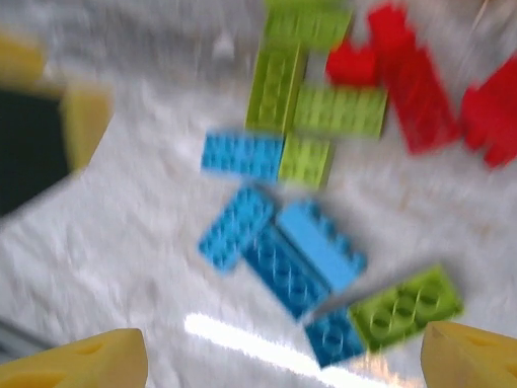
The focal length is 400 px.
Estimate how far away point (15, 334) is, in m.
0.381
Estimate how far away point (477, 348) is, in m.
0.075
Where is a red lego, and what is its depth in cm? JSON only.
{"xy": [351, 66], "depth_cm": 25.6}
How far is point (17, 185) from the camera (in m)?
0.145
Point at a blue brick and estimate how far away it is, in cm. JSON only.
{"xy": [325, 248], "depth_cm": 25.1}
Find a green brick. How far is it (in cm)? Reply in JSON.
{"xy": [397, 312], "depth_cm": 24.4}
